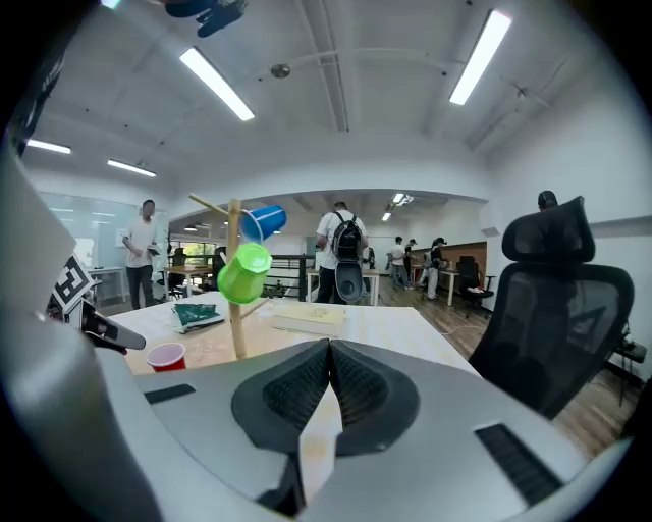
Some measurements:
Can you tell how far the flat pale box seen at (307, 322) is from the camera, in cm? Roughly 45cm from the viewpoint.
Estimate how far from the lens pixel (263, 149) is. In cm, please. Close to 275cm.
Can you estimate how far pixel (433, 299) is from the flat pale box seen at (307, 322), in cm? Roughly 408cm.
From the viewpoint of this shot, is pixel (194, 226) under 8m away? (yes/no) Yes.
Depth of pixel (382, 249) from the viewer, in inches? That's 202in.
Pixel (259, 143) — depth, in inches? 108in from the camera.
